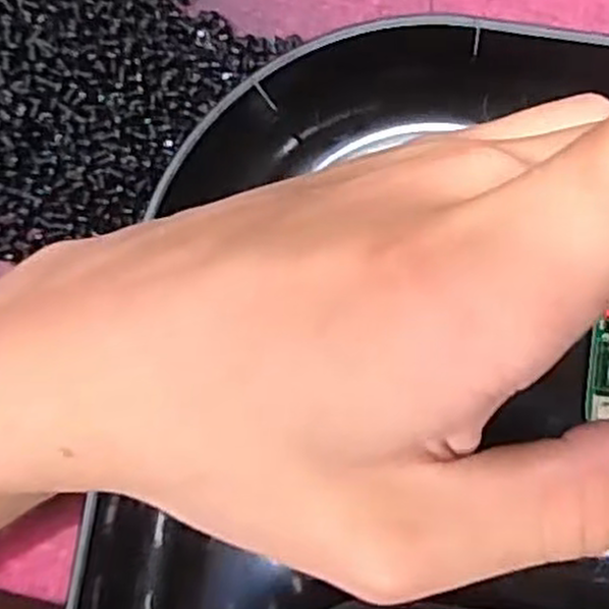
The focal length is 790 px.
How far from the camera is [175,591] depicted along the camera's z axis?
22.2cm

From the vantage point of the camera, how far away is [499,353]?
102 millimetres

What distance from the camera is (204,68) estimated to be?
228 mm

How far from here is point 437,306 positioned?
4.05 inches

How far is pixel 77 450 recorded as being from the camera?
0.475 ft

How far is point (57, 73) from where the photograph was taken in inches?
8.77

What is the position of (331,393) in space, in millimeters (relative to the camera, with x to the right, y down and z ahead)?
(4, 12, 113)

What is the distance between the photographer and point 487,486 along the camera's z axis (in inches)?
4.92

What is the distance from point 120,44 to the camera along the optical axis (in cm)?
22.2

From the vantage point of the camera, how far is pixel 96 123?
224 millimetres
